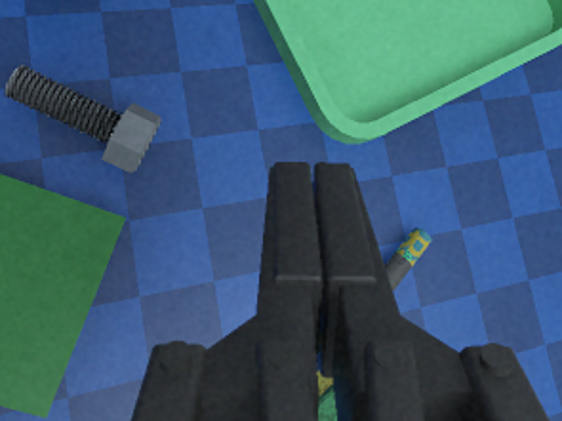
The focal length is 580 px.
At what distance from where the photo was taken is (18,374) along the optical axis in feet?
0.78

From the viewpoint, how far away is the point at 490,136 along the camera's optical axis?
32.1 centimetres

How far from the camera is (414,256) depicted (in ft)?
0.95

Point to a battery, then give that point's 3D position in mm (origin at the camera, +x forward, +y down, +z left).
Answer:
[406,256], at (289, 20, -62)

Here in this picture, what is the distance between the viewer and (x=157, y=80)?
10.64 inches

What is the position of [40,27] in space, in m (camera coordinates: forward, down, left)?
(0.257, -0.085, 0.111)

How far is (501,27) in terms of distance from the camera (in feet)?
1.07

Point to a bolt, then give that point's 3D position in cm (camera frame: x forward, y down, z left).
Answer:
(88, 117), at (24.3, -4.1, 8.2)

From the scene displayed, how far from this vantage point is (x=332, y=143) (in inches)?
11.56

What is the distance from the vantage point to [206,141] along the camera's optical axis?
27.5cm

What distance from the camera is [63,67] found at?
25.8cm
